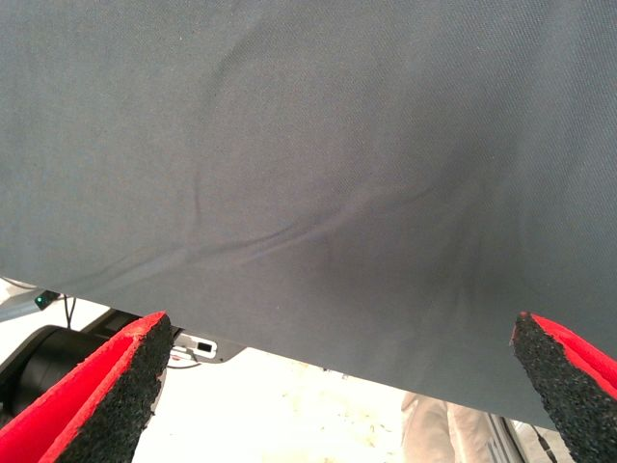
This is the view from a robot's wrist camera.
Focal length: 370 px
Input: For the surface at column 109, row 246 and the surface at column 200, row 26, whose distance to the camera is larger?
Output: The surface at column 109, row 246.
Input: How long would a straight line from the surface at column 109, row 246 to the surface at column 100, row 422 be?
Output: 17.4 centimeters.
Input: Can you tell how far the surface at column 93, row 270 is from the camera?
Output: 22.5 centimeters.
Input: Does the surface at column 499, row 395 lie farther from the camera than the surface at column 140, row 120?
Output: Yes.
